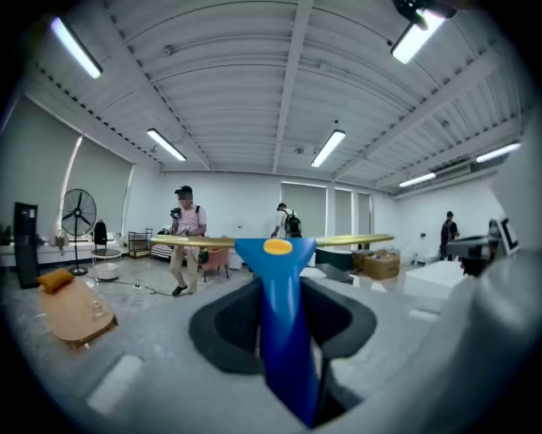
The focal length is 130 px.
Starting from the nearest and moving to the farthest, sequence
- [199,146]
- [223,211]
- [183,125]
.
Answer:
1. [183,125]
2. [199,146]
3. [223,211]

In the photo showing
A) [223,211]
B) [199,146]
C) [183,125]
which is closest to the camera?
[183,125]

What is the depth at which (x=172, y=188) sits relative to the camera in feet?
10.84

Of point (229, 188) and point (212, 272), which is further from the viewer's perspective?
point (229, 188)

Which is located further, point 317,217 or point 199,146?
point 317,217

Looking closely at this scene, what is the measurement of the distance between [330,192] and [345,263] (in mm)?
2189

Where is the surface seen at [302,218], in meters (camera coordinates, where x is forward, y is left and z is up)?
(3.823, -0.792, -0.081)

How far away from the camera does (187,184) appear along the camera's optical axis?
11.119 feet

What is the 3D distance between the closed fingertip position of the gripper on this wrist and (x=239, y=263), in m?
3.27

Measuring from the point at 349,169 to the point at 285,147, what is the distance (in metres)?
1.75

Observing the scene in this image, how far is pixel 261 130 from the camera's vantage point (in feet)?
6.87

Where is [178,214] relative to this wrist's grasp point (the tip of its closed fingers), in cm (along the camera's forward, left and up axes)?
(136.8, 133.4, 6.3)

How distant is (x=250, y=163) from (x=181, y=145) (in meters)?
1.80

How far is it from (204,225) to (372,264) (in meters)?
3.60

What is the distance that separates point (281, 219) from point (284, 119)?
1.87 m

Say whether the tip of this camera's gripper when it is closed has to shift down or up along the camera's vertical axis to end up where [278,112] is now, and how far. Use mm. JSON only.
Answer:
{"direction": "up", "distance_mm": 1636}

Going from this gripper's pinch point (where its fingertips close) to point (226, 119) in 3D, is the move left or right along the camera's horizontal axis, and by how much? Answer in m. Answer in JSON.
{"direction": "left", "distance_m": 0.849}

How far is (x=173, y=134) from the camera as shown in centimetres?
174.5

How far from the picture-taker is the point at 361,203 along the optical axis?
4083 millimetres

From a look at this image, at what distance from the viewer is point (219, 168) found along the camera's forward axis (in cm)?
338.2

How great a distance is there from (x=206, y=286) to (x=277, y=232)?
1755 mm

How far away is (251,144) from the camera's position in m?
2.52

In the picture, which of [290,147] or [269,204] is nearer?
[290,147]

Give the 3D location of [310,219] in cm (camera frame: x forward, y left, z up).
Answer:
(385.7, -103.8, -10.8)

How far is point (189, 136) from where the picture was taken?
2.06 metres

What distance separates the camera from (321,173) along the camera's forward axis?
366.6 centimetres

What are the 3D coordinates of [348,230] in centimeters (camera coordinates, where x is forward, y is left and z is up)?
(394.4, -240.3, -48.8)
